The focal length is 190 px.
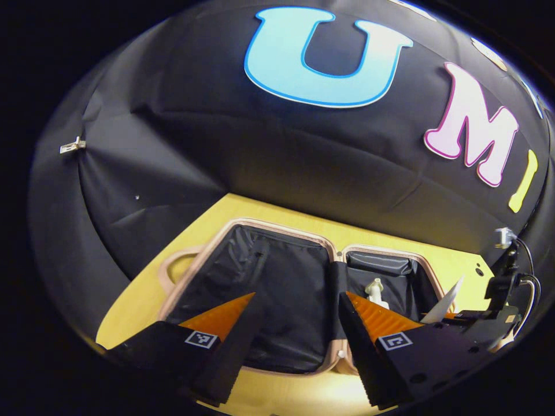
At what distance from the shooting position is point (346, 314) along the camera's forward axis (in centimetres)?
10.5

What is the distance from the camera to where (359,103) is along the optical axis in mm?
258

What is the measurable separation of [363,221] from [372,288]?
8.80 inches

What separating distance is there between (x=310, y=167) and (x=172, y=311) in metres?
0.389

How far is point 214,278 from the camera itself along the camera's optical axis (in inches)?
10.63

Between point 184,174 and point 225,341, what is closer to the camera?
point 225,341

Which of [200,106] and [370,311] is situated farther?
[200,106]

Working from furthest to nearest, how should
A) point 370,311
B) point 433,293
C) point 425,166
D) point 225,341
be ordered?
point 425,166 > point 433,293 > point 370,311 > point 225,341

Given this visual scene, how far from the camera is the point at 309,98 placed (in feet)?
0.905

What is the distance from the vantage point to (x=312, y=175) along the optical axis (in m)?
0.402

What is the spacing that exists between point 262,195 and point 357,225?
27.5 cm

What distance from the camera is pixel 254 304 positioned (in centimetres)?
12.5

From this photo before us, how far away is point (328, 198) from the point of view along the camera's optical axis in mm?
438

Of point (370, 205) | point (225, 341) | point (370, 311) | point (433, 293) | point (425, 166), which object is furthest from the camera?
point (370, 205)

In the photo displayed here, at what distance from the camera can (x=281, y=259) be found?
327 millimetres

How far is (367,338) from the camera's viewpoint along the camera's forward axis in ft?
0.215

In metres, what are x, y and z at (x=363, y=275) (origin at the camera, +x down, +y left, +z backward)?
(0.162, -0.174, -0.338)

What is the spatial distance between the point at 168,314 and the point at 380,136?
481 millimetres

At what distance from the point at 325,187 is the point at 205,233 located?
0.301 meters

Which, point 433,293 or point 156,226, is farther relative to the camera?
point 156,226

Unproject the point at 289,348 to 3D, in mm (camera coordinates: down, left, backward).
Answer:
(216, -6, -186)

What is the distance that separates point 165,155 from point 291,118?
357 millimetres

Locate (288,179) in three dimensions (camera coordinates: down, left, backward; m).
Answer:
(-0.075, -0.023, -0.427)
